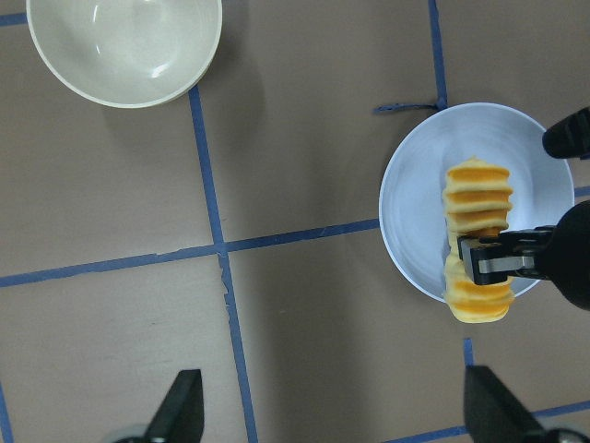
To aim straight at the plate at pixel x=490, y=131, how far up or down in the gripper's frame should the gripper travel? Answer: 12.3 centimeters up
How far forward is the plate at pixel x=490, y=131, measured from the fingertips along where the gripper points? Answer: 30.5 centimeters
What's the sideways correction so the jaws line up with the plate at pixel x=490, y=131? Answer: 19.2 centimeters to the right
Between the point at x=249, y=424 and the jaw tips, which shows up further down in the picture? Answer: the point at x=249, y=424
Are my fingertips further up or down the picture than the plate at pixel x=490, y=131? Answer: down
